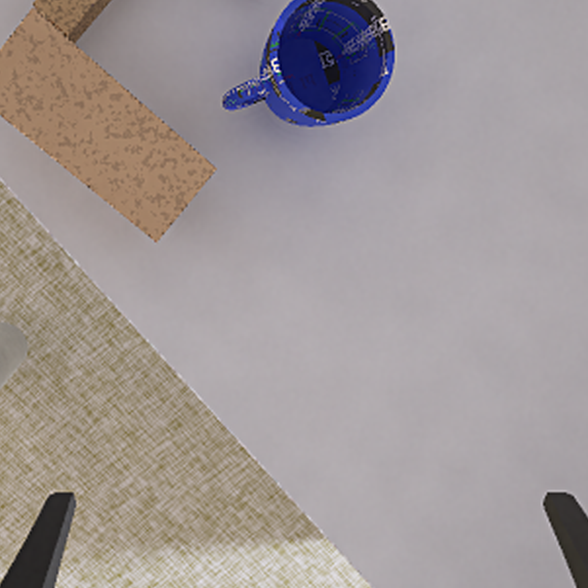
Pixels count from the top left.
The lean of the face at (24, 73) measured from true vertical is 90°.
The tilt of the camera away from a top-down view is 14°.
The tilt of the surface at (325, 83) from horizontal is 0°.
